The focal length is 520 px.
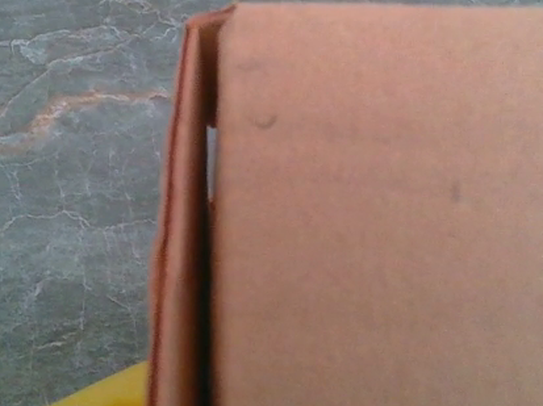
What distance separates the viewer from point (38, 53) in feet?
0.621

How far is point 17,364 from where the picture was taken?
0.168 metres

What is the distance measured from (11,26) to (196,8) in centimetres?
8.4

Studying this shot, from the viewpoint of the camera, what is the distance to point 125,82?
0.207 metres

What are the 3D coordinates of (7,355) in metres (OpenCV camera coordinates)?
(-0.088, 0.051, 0.167)

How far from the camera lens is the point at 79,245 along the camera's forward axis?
0.186m

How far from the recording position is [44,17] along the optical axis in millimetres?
193

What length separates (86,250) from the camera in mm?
187

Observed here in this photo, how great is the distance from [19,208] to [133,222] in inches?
1.68

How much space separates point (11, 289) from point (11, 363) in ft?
0.079

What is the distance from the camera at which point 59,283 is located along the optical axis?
180 millimetres

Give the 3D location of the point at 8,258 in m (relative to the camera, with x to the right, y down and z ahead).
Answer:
(-0.091, 0.019, 0.172)

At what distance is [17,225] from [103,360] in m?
0.057

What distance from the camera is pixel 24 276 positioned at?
0.570 feet

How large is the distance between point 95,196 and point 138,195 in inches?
0.68

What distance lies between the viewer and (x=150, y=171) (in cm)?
20.6

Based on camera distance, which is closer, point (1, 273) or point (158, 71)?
point (1, 273)

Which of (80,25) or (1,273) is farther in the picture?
(80,25)

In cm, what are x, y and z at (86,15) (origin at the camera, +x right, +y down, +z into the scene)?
(-7.7, -7.8, 20.2)

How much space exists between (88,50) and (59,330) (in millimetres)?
109
